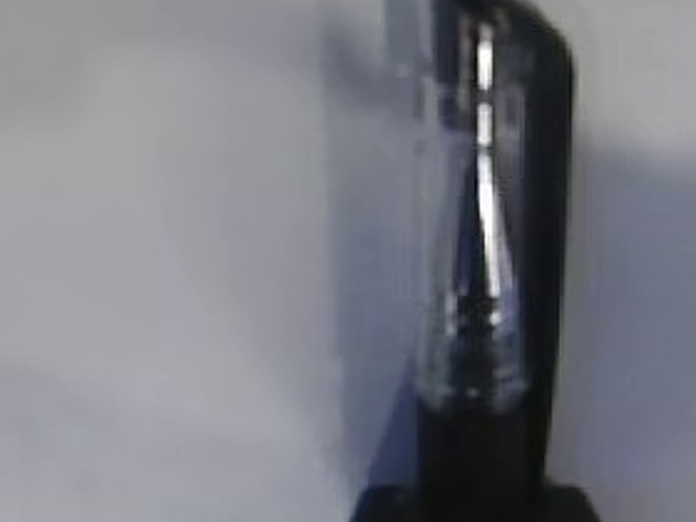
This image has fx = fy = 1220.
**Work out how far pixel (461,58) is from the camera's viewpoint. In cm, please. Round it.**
Roughly 10 centimeters from the viewpoint.

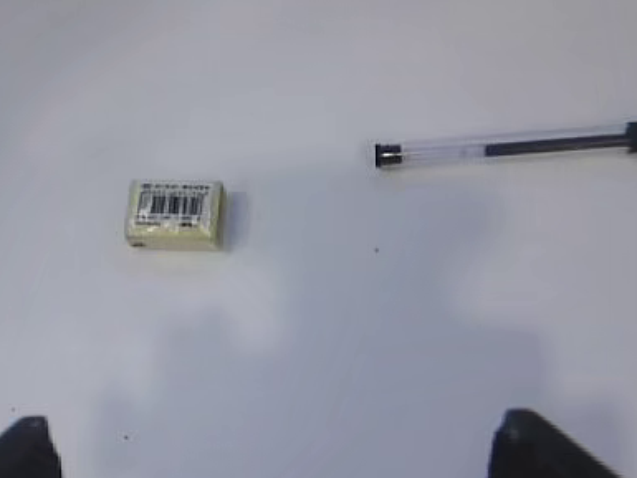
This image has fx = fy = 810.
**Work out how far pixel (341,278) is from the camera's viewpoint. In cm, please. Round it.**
Roughly 27 centimeters from the viewpoint.

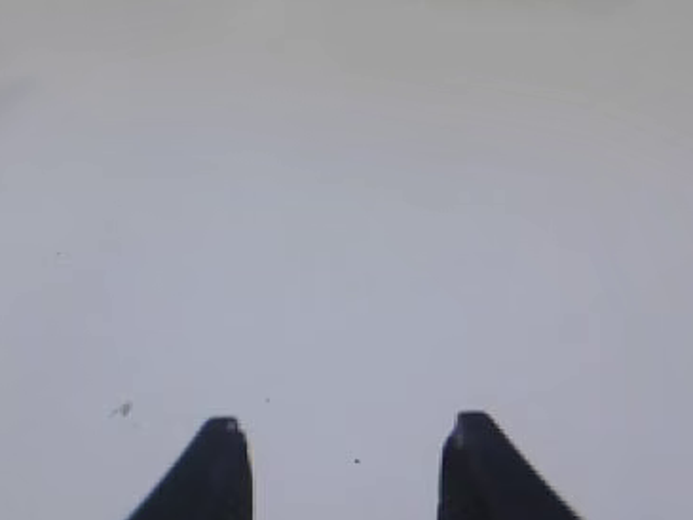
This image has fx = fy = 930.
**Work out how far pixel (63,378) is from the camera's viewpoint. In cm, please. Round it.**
Roughly 38 centimeters from the viewpoint.

